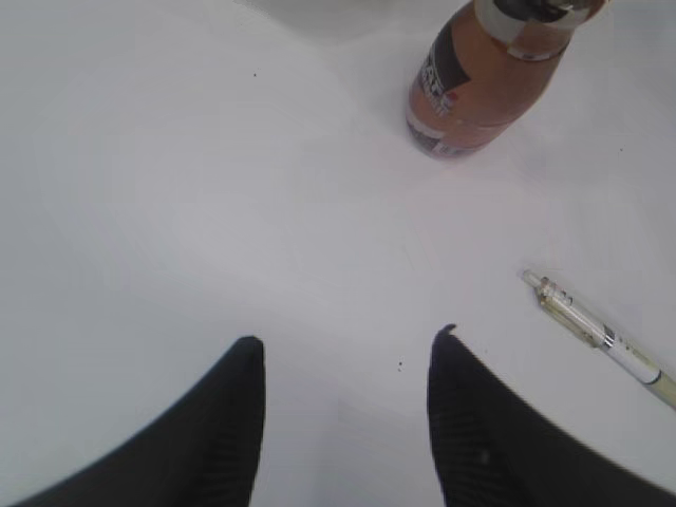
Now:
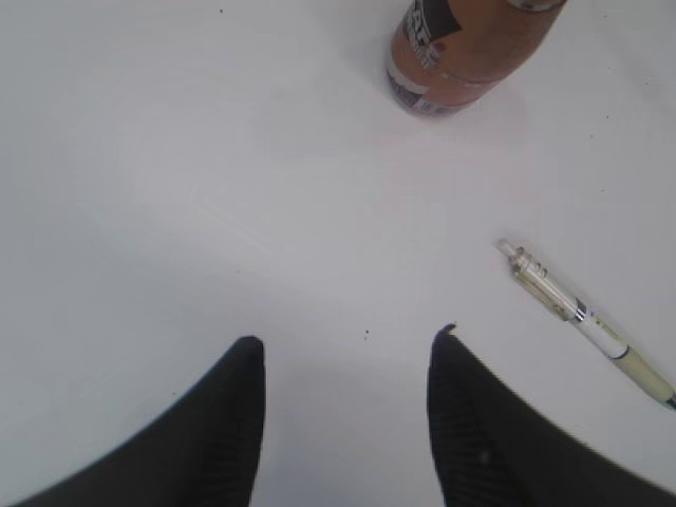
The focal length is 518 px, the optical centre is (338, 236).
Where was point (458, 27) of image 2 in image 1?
[468, 79]
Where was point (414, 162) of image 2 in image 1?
[436, 200]
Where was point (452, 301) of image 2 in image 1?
[481, 331]
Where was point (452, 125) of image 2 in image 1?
[471, 165]
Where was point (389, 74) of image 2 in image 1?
[408, 122]
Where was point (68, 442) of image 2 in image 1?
hidden
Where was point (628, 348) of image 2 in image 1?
[661, 373]
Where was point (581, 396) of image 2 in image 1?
[616, 423]
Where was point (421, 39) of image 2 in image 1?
[435, 91]
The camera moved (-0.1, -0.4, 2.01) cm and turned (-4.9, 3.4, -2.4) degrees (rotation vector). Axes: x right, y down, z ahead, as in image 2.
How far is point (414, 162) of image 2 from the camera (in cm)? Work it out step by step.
In image 1: (436, 200)
Lens distortion: small
With the camera's turn undone = (436, 200) rotated by (4.9, -3.4, 2.4) degrees = (408, 159)
Disparity in x = 408 − 414 = -6 px, too small to triangulate
Depth by eye ≈ 29.1 cm
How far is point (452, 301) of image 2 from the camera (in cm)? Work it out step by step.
In image 1: (481, 331)
Lens distortion: small
With the camera's turn undone = (481, 331) rotated by (4.9, -3.4, 2.4) degrees = (444, 290)
Disparity in y = 290 − 301 = -11 px
Pixels from centre = 290 − 236 = 54 px
Depth = (focal length × move down − pixels from centre × move ahead) / disparity = (518 × (-0.4) − 54 × 2.01) / (-11) = (-207.2 − 108.54) / (-11) = -315.74 / (-11) = 28.7 cm
